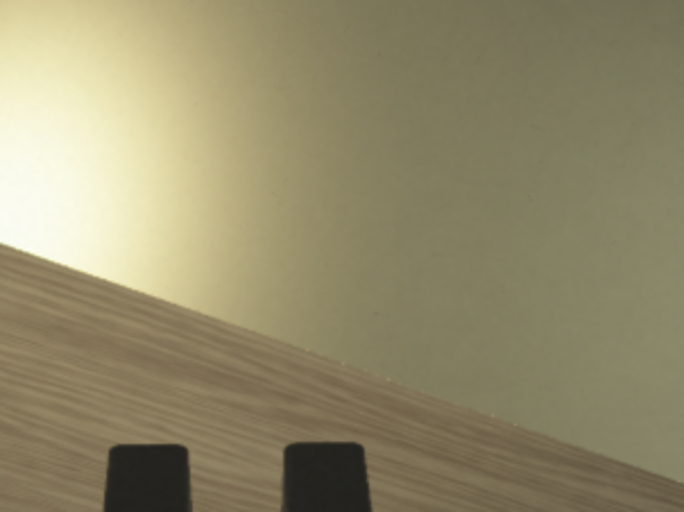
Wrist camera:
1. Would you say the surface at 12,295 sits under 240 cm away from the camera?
Yes.
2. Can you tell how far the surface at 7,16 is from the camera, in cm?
Looks like 48.3 cm.
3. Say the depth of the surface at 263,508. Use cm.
About 182.3 cm from the camera.
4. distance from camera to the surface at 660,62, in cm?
It's roughly 53.6 cm from the lens.
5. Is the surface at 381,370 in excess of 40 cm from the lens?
Yes.
